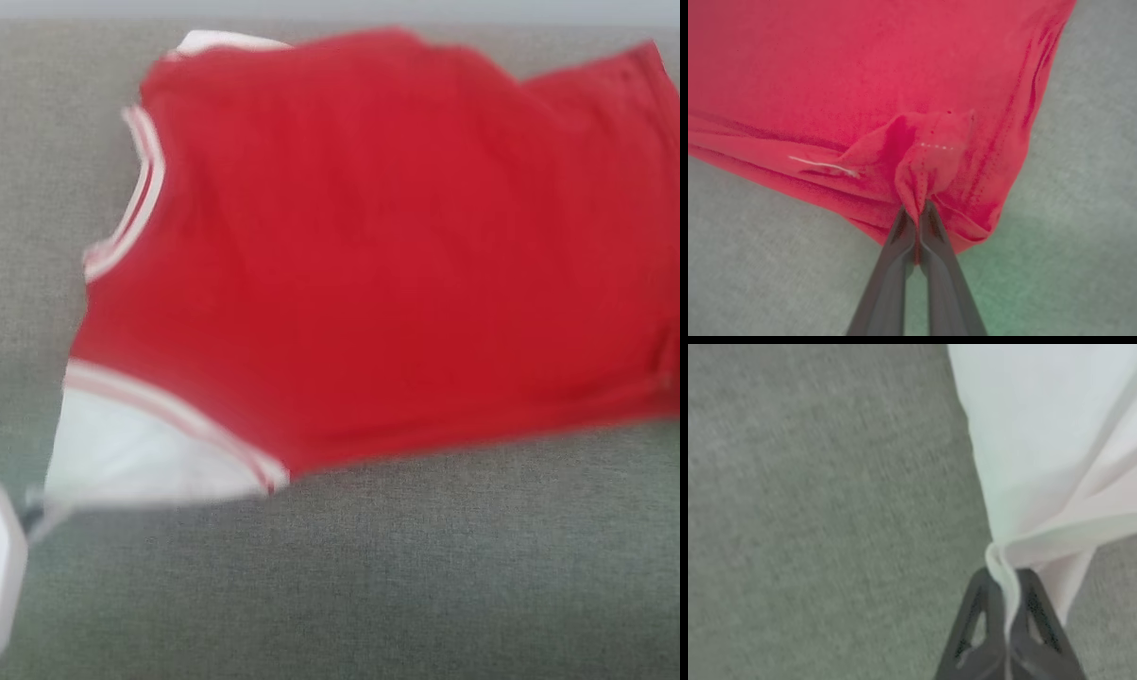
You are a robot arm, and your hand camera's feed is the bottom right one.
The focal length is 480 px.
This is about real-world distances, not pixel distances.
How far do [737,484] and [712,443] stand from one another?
11 millimetres

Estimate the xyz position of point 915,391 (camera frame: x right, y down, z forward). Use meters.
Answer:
(0.000, -0.029, 0.116)

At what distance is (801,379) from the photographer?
12.1 cm

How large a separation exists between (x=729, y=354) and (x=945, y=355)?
0.170 ft

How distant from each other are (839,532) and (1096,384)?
0.071 m

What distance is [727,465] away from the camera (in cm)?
12.8

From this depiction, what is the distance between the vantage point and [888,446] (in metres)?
0.119

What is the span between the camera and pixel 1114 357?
10.2 cm

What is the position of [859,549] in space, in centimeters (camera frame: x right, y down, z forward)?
(-1.3, 0.9, 12.5)

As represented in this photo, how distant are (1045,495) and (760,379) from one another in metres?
0.074

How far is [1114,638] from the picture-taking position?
118mm

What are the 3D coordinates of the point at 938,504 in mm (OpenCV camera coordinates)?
(6, -2, 119)

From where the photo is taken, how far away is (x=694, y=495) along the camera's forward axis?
0.130 meters

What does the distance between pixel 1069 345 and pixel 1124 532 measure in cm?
4.7

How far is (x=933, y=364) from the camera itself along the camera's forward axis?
4.50 inches

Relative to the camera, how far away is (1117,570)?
115 mm

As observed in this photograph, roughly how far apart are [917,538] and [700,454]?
0.057 meters

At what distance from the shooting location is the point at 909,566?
123 mm
